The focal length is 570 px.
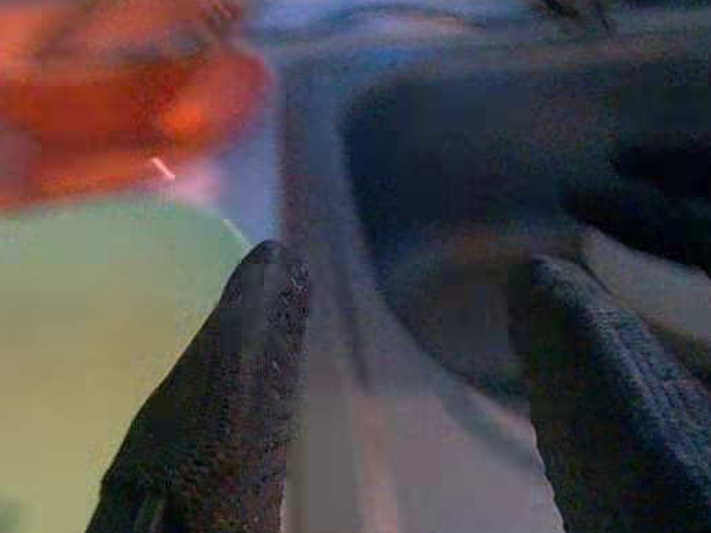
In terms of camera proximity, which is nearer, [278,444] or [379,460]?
[278,444]

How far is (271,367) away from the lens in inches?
2.95

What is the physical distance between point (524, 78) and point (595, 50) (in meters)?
0.059

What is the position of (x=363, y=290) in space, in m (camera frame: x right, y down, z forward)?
(0.003, 0.009, 0.207)

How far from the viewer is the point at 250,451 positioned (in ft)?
0.215

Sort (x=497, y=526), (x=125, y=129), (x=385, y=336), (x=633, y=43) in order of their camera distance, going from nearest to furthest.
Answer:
(x=497, y=526) < (x=385, y=336) < (x=125, y=129) < (x=633, y=43)

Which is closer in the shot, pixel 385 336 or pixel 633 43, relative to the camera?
pixel 385 336

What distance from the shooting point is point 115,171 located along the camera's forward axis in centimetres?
27.5

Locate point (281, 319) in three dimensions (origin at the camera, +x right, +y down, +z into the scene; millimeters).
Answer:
(-11, 8, 83)

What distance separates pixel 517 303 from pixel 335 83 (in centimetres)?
30.2

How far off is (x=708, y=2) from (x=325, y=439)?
0.538 metres

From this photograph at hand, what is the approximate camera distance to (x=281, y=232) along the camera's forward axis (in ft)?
0.771

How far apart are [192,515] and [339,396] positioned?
0.361 feet

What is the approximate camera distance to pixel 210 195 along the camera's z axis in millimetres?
266

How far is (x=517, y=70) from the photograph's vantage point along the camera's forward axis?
0.419 meters

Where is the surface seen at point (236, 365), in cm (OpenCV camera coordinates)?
(-1.4, 1.2, 6.9)

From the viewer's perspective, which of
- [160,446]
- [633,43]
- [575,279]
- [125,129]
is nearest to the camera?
[160,446]

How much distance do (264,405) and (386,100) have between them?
13.80 inches

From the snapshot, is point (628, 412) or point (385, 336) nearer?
point (628, 412)

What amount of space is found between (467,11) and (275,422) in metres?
0.477

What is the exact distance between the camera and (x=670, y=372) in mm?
67

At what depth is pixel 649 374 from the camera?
0.067 metres

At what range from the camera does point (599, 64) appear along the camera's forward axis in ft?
1.405
